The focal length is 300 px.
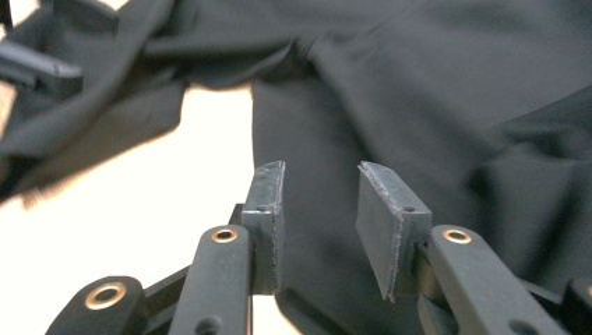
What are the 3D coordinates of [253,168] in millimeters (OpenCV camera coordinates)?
(-25, 1, 184)

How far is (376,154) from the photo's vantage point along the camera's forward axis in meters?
0.183

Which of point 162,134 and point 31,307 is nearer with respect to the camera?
point 31,307

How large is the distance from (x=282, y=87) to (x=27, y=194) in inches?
6.94

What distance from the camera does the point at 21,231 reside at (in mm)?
170

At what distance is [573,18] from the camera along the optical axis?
0.235 m

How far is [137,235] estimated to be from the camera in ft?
0.529

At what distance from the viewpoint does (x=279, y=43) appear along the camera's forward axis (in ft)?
0.769

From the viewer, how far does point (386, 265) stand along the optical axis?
7.7cm

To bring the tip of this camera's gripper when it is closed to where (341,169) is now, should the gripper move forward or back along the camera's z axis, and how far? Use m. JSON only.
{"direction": "forward", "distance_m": 0.069}

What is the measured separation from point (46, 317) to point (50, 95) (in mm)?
118

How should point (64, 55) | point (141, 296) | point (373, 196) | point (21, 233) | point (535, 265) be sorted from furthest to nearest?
point (64, 55)
point (21, 233)
point (535, 265)
point (373, 196)
point (141, 296)

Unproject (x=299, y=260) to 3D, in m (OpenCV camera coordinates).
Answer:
(0.002, 0.046, 0.151)

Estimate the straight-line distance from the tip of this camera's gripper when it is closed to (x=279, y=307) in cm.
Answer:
6.6

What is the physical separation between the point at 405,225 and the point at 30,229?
0.664 feet

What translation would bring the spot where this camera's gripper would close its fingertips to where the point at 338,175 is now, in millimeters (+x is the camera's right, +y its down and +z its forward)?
(17, -2, 67)

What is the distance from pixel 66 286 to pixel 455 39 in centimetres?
30.3

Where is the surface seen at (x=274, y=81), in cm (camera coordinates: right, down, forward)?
(-1.6, -6.4, 22.9)

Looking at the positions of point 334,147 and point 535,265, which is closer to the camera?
point 535,265

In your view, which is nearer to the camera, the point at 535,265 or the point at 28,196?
the point at 535,265

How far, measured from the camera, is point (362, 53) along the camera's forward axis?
23.7 cm

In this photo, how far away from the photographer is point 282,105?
0.702ft

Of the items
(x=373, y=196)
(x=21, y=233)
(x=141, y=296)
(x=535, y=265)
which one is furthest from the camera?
(x=21, y=233)

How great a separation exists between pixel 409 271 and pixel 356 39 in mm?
220

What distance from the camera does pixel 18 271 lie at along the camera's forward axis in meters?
0.156

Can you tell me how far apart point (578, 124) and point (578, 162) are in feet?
0.112

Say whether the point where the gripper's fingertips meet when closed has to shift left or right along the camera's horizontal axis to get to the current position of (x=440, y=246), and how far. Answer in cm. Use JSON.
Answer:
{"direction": "right", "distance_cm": 2.1}
